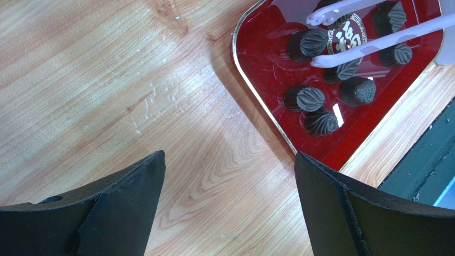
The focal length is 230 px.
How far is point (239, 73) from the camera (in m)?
0.18
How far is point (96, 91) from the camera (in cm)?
14.4
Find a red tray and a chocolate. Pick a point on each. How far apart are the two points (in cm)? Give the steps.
Red tray: at (272, 20), depth: about 18.5 cm
Chocolate: at (304, 99), depth: about 19.3 cm
Offset across the image: about 6.8 cm
Depth offset = 19.3 - 18.5 = 0.8 cm
Total distance = sqrt(offset across the image^2 + depth offset^2) = sqrt(6.8^2 + 0.8^2) = 6.8 cm
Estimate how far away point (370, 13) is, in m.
0.23
